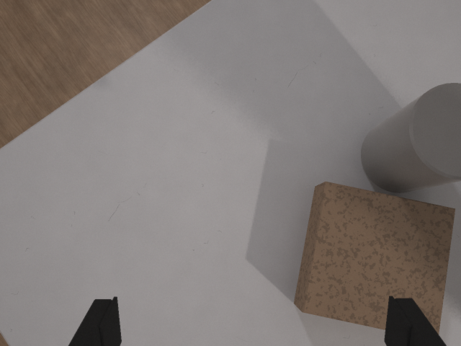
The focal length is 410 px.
1. How far across, left or right, is the box seen at 372,255 from the jaws?
3.1 in right.
2. Along the gripper's forward direction, how far do the fingertips have left to the box seen at 372,255?
Roughly 3.8 in.
3. what's the forward distance to the surface at 25,314 from the fingertips along the gripper's pointing direction
Roughly 4.1 in.
4. Estimate the sideways and vertical offset of the cylinder seen at 417,143 from the gripper's line of sight.
3.5 in right, 2.0 in up.
5. Is the surface at 80,294 on the gripper's right or left side?
Left.
6. Along the direction of approach, how far does the cylinder seen at 417,143 lie ahead of the tips?
Roughly 3.1 in.
